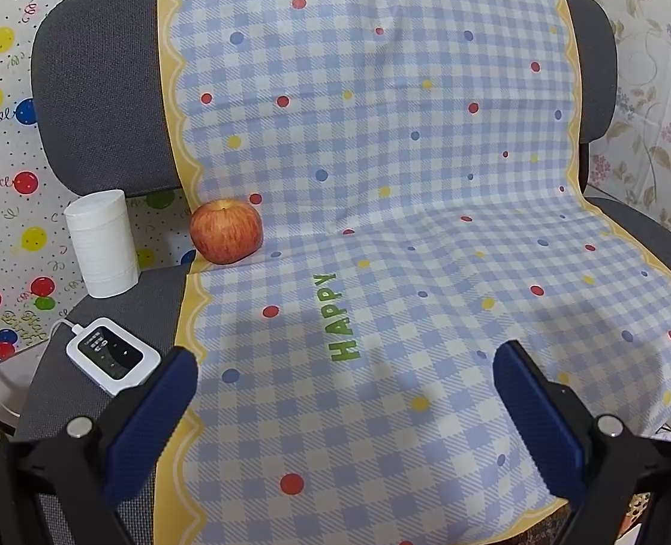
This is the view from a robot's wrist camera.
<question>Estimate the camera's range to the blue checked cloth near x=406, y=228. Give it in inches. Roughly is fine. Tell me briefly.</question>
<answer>18 inches from the camera.</answer>
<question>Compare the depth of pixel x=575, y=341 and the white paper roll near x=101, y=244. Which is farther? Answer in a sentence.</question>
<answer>That's the white paper roll near x=101, y=244.</answer>
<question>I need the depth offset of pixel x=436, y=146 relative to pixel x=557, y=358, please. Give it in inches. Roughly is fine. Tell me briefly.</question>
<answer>Just about 7 inches.</answer>
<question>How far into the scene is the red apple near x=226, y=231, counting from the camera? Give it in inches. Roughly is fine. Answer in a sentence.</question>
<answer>It's 15 inches away.</answer>
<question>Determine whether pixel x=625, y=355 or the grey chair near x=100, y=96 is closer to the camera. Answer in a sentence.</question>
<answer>Pretty sure it's pixel x=625, y=355.</answer>
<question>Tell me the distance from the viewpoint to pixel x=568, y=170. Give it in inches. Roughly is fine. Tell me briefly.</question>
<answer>Depth: 19 inches.</answer>
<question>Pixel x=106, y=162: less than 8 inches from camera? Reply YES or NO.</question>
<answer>NO</answer>
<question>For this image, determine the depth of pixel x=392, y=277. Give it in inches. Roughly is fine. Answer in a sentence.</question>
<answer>That's 14 inches.</answer>
